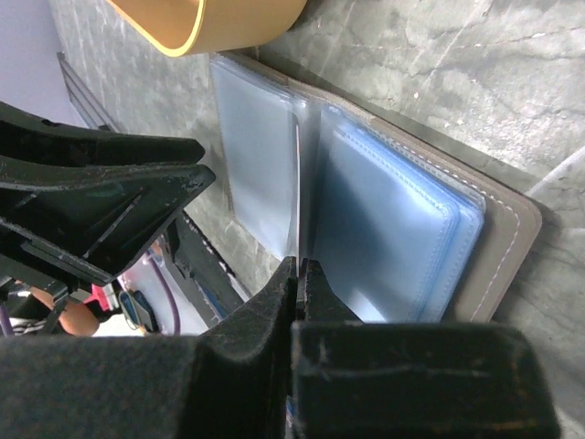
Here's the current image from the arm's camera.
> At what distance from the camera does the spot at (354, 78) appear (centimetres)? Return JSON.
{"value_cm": 13.1}
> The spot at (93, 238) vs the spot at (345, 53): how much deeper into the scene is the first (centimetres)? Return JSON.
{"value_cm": 8.9}
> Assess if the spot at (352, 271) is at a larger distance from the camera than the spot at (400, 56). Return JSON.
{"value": true}
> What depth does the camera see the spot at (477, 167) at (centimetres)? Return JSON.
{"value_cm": 10.4}
